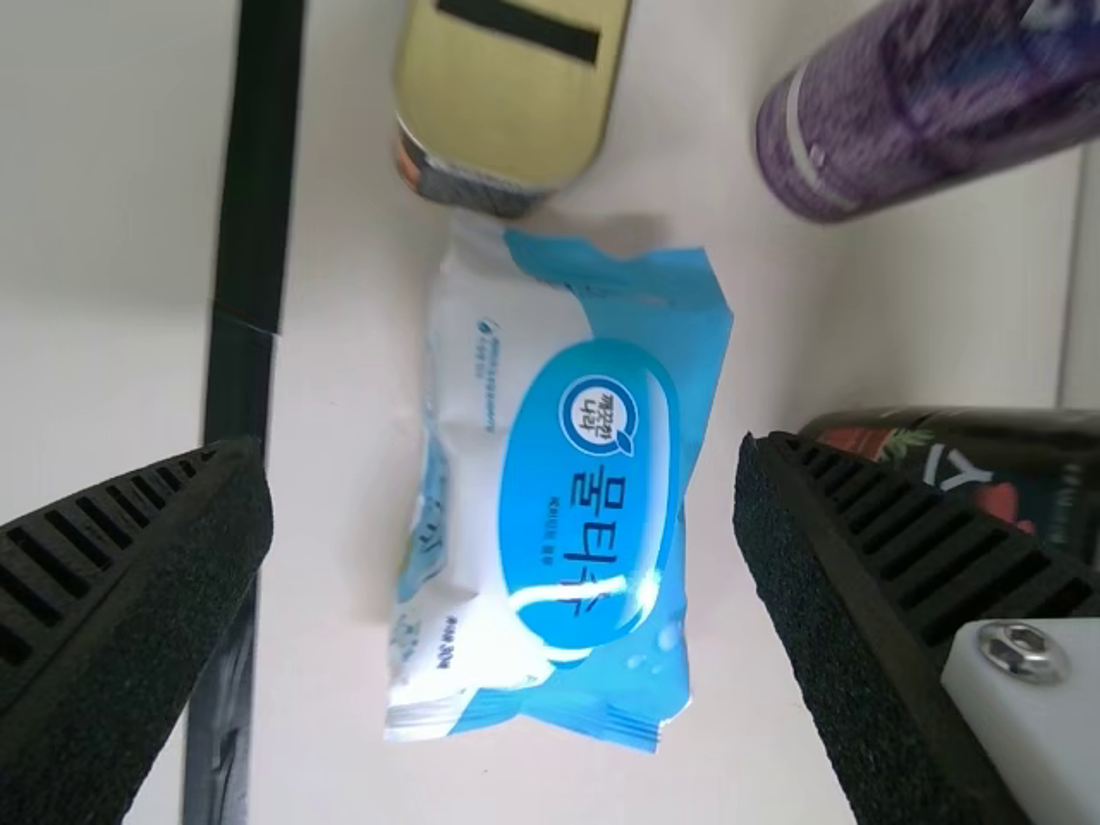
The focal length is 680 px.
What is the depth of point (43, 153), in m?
0.183
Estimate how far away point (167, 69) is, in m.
0.191
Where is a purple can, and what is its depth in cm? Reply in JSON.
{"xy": [941, 93], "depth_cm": 16.6}
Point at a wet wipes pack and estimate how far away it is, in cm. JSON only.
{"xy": [574, 360], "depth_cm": 16.2}
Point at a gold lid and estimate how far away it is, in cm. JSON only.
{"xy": [502, 93], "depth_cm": 16.9}
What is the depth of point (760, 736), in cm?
24.9
